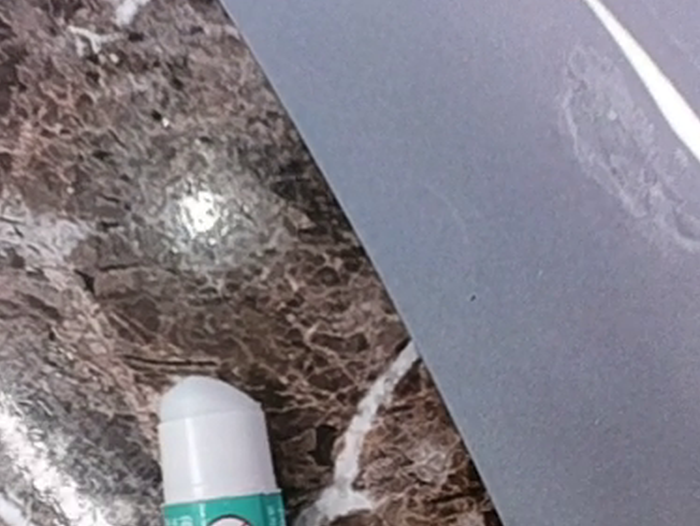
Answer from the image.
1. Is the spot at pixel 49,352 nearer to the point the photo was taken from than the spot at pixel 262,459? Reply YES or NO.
NO.
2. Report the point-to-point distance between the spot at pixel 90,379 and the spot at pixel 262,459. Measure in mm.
49 mm.
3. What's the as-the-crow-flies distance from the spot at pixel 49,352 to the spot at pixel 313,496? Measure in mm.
70 mm.
